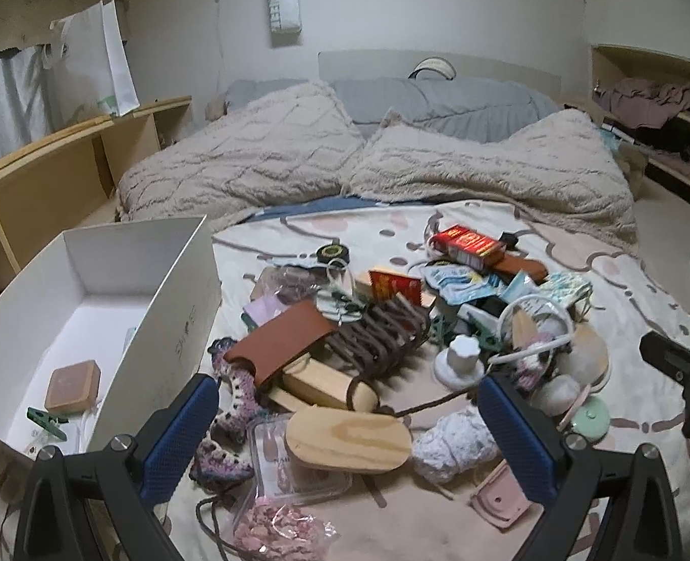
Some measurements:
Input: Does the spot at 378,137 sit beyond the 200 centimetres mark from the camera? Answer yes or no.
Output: No
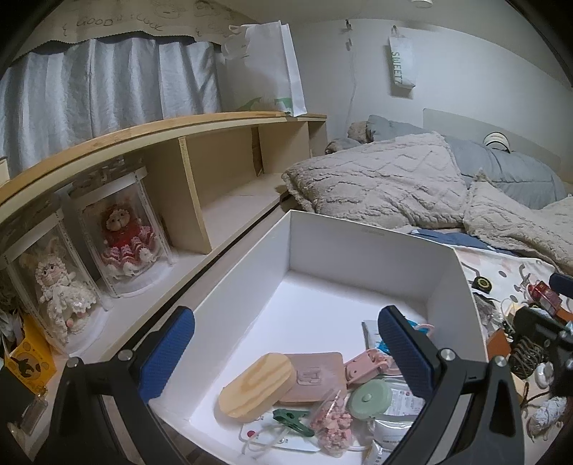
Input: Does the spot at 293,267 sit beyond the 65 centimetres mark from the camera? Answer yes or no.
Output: No
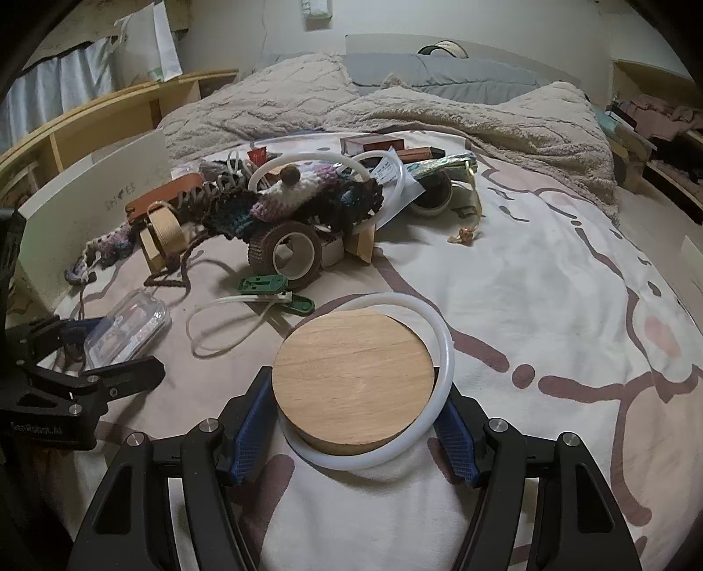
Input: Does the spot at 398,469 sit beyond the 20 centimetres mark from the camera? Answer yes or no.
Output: No
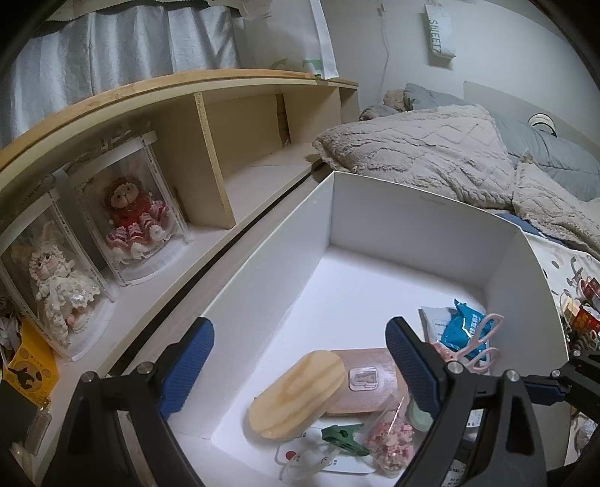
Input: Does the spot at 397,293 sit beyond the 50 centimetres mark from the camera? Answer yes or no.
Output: No
